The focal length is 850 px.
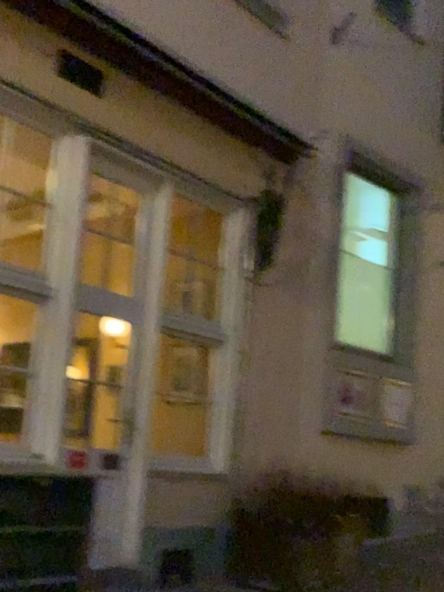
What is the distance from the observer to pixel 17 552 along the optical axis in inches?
175

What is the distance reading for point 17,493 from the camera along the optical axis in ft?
14.6

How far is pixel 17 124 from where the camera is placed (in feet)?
16.0

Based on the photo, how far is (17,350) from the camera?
4743 millimetres

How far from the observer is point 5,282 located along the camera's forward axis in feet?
15.2
